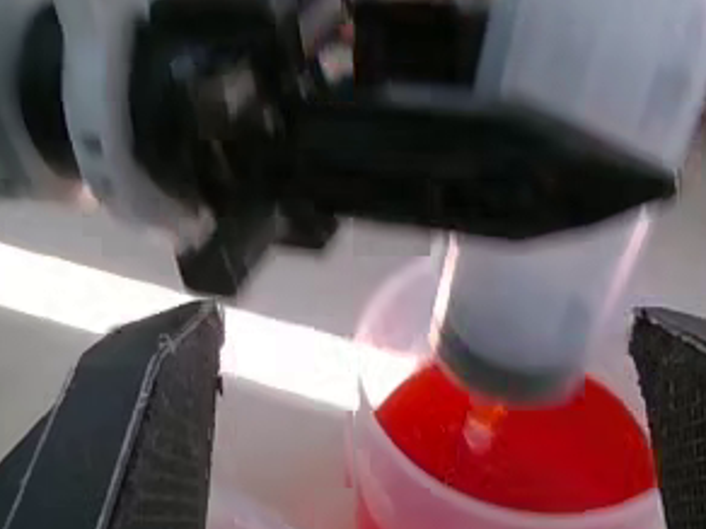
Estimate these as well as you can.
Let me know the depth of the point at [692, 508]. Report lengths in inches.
3.4

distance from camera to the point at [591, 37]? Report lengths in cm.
16.5

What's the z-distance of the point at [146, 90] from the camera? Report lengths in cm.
18.7

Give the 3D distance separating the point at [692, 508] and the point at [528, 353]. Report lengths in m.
0.130

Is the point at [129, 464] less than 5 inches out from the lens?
yes

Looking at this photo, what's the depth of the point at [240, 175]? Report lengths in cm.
19.3

